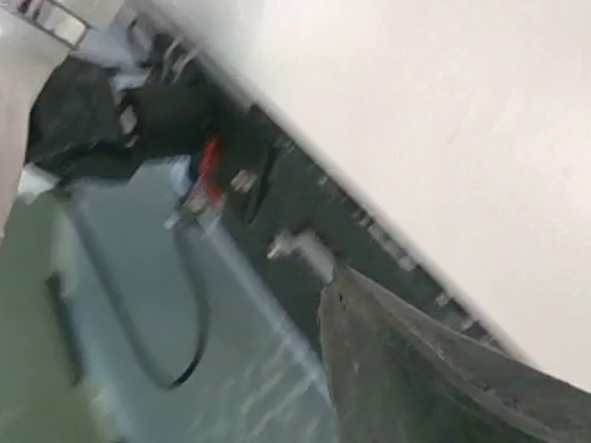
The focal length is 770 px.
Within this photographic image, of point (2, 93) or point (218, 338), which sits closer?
point (2, 93)

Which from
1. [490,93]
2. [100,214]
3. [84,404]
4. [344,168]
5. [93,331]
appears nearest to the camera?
[490,93]

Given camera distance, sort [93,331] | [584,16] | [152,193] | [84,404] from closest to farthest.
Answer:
[584,16]
[152,193]
[93,331]
[84,404]

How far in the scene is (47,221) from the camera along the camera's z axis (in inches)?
40.19

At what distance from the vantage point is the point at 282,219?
0.53 m

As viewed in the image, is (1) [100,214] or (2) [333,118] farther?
(1) [100,214]

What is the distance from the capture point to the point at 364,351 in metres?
0.12

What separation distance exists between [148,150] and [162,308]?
22.8 centimetres

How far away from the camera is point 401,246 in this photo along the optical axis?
44.3 cm

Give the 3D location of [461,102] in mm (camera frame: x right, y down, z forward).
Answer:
(77, -58, 391)

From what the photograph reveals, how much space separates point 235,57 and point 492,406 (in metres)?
0.50

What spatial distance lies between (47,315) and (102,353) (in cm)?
19.4

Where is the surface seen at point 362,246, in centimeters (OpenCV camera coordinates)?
(3.7, 1.4, 47.0)

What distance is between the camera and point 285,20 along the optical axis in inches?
19.83

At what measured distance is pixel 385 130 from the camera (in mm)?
441

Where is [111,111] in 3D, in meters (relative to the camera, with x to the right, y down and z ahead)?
(-0.127, -0.076, 0.518)

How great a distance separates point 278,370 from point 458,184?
22.8cm

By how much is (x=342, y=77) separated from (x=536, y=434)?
39.8cm

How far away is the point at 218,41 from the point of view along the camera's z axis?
0.58m

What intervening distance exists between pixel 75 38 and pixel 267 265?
1.319 ft

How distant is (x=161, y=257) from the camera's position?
727 mm

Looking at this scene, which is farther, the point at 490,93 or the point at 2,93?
the point at 490,93

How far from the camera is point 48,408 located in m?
1.07
